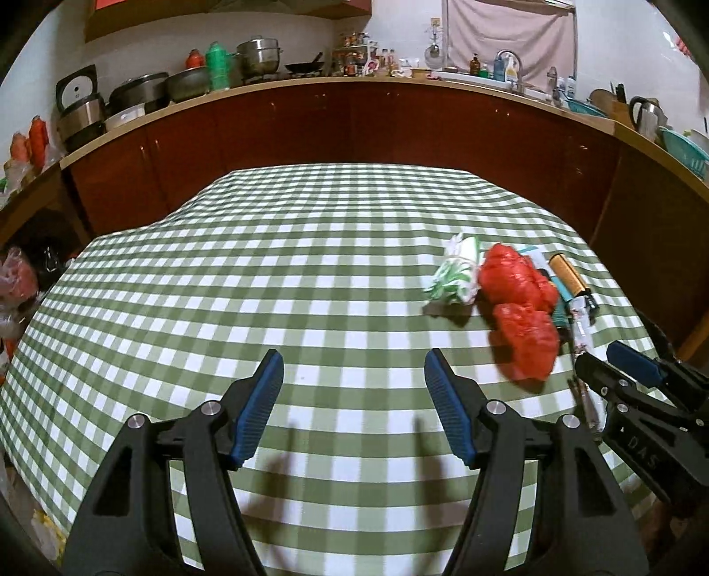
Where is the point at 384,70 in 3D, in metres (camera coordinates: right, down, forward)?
(0.230, -1.704, 1.652)

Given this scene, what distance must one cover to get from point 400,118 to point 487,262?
1811mm

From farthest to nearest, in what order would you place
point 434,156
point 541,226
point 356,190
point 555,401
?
point 434,156, point 356,190, point 541,226, point 555,401

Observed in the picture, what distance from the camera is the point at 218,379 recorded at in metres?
0.160

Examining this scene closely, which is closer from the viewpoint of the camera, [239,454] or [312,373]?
[239,454]

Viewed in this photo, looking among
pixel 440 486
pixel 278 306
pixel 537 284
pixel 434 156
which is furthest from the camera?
pixel 434 156

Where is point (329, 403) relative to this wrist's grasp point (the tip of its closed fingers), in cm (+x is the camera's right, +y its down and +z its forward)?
(-1.5, 3.4, 2.0)

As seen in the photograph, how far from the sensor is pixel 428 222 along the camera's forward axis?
0.293 meters

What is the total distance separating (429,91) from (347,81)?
586 mm

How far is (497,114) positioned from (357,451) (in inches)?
70.19

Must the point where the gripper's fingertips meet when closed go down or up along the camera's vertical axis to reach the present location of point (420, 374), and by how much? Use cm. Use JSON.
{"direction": "down", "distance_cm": 2.0}

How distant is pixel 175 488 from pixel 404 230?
299 millimetres

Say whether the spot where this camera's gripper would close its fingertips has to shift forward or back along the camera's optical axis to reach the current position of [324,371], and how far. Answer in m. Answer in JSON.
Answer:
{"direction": "forward", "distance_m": 0.035}

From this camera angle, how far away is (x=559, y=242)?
260 millimetres

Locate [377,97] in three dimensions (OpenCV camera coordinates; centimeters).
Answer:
(15.3, -130.6, 156.5)

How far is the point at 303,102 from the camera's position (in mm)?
1333

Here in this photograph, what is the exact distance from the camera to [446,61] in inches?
61.54

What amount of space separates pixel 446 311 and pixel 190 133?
4.148 feet

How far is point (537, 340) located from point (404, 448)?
10.0 cm

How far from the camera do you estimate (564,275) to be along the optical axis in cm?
19.8

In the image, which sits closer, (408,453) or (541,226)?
(408,453)

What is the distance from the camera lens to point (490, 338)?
6.99 inches

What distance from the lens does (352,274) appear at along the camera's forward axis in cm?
23.3

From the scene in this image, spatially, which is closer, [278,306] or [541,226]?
[278,306]

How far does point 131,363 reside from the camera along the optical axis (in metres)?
0.162

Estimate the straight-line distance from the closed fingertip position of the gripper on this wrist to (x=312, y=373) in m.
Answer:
0.049

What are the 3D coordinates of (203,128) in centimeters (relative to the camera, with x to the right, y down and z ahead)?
(-68.5, -71.2, 94.1)
